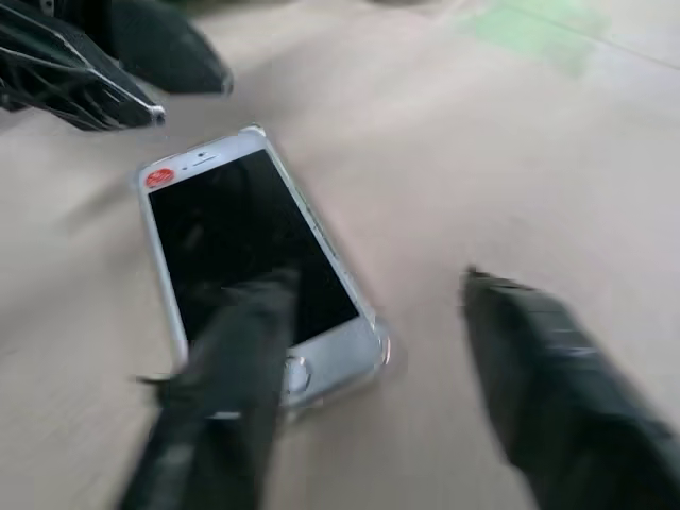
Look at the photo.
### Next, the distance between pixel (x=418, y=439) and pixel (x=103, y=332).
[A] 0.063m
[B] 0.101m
[B]

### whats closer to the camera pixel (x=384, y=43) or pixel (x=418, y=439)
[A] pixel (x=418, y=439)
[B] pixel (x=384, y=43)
[A]

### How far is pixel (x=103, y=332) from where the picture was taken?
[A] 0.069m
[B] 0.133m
[B]

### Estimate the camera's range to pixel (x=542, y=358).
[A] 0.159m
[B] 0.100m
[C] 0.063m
[C]

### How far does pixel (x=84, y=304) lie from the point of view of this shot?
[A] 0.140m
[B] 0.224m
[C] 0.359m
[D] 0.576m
[A]

